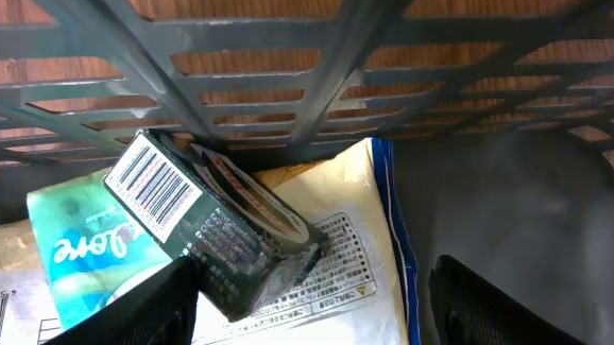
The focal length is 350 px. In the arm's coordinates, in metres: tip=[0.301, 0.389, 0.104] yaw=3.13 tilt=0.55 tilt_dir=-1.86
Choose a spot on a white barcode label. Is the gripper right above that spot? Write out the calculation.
White barcode label: pixel (145, 179)
Spot straight below the gripper: (300, 261)
Gap right in the picture ≈ -0.048 m
Gap up in the picture ≈ 0.026 m
Picture right, in the arm's axes = (cos(yaw), sin(yaw)) = (cos(3.13), sin(3.13)) = (-1.000, 0.012)
Picture up, in the arm's axes = (-sin(yaw), cos(yaw)) = (-0.012, -1.000)
Move = gap right × picture right + gap up × picture up = -0.048 × (-1.000, 0.012) + 0.026 × (-0.012, -1.000) = (0.048, -0.027) m
Goal = tip + move = (0.301, 0.389) + (0.048, -0.027) = (0.349, 0.362) m
Distance to move = √(0.048² + (-0.027)²) = 0.055 m
Lined up (within 0.02 m)? 0.055 ≥ 0.02, so no
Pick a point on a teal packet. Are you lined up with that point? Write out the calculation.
Teal packet: pixel (102, 255)
Spot straight below the gripper: (300, 261)
Gap right in the picture ≈ -0.066 m
Gap up in the picture ≈ 0.000 m
Picture right, in the arm's axes = (cos(yaw), sin(yaw)) = (cos(3.13), sin(3.13)) = (-1.000, 0.012)
Picture up, in the arm's axes = (-sin(yaw), cos(yaw)) = (-0.012, -1.000)
Move = gap right × picture right + gap up × picture up = -0.066 × (-1.000, 0.012) + 0.000 × (-0.012, -1.000) = (0.066, -0.001) m
Goal = tip + move = (0.301, 0.389) + (0.066, -0.001) = (0.367, 0.388) m
Distance to move = √(0.066² + (-0.001)²) = 0.066 m
Lined up (within 0.02 m)? 0.066 ≥ 0.02, so no
